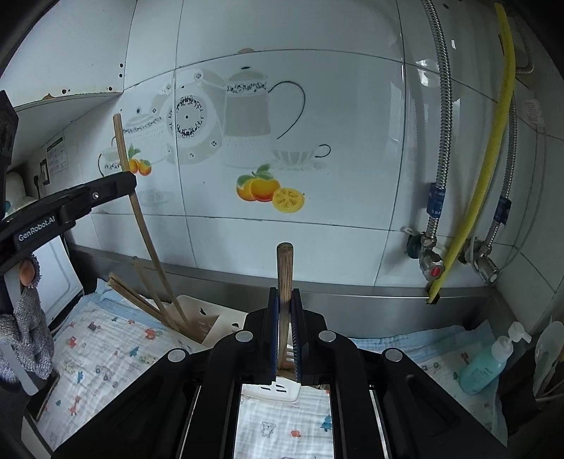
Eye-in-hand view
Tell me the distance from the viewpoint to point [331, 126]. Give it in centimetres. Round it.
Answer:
The distance between the lens and point [331, 126] is 25 centimetres.
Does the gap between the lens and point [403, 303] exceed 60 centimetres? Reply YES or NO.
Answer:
NO
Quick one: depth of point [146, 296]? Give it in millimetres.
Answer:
From where the picture was taken, point [146, 296] is about 439 millimetres away.
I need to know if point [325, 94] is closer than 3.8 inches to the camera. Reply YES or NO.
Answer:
NO
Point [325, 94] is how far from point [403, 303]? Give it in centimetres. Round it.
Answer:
Taking depth into account, point [403, 303] and point [325, 94] are 35 centimetres apart.
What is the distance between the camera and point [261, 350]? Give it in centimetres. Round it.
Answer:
Point [261, 350] lies at roughly 8 centimetres from the camera.
